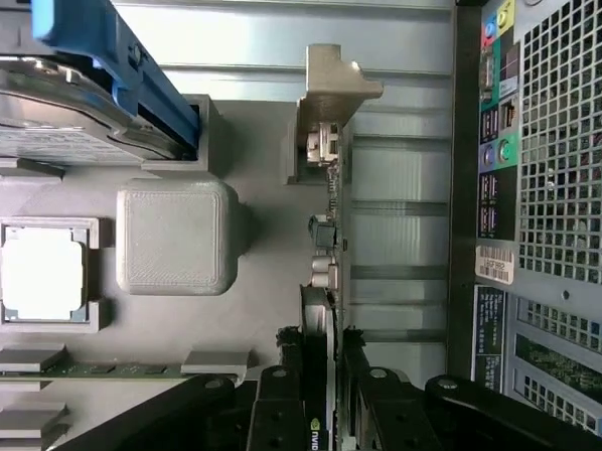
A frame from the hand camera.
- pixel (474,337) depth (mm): 230
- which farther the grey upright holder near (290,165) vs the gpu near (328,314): grey upright holder
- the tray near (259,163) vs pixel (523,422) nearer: pixel (523,422)
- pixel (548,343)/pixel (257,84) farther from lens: pixel (257,84)
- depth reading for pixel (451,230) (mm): 230
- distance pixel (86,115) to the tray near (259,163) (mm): 125
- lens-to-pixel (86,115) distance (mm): 116
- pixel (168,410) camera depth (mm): 87
